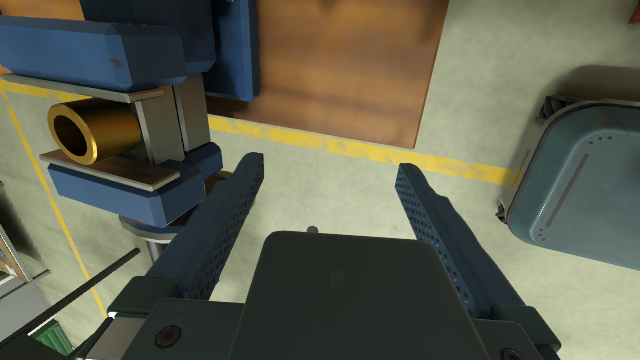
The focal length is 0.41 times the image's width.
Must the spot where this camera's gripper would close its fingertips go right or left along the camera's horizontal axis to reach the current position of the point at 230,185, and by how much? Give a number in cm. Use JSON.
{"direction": "left", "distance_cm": 4.7}

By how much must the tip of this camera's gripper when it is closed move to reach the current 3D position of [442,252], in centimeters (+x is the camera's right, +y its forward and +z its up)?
(3.9, -6.7, -3.3)

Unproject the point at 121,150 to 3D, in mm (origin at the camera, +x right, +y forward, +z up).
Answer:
(-166, 231, 25)

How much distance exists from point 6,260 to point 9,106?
1854 millimetres

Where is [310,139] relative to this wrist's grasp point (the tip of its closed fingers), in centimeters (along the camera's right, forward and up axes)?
(-5.1, 112.2, 18.3)

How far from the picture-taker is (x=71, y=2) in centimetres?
36.0

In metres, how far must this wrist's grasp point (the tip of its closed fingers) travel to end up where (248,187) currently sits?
0.06

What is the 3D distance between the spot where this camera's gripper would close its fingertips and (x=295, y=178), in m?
1.25

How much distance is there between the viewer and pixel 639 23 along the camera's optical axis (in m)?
0.75

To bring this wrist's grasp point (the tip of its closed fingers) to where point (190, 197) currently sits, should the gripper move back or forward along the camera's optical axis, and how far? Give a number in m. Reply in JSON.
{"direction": "forward", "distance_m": 0.086}

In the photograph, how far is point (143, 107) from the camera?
23.1 cm

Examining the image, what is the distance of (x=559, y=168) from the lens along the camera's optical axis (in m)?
0.78

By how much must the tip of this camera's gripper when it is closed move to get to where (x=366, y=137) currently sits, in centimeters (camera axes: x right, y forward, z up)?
(4.4, 13.4, 4.1)

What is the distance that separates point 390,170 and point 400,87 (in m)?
0.98

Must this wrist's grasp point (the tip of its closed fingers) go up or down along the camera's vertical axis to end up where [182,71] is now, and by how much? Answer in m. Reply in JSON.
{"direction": "up", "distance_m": 0.079}

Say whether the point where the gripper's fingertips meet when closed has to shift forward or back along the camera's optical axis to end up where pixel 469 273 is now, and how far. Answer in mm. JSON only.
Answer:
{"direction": "back", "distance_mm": 80}

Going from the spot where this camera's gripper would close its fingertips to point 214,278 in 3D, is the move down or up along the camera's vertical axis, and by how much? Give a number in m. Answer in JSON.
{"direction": "down", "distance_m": 0.040}

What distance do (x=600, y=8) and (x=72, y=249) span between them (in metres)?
3.87

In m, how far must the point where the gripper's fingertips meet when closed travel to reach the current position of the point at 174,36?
0.15

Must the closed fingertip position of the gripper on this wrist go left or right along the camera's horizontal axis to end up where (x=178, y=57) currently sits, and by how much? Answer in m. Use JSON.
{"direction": "left", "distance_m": 0.114}
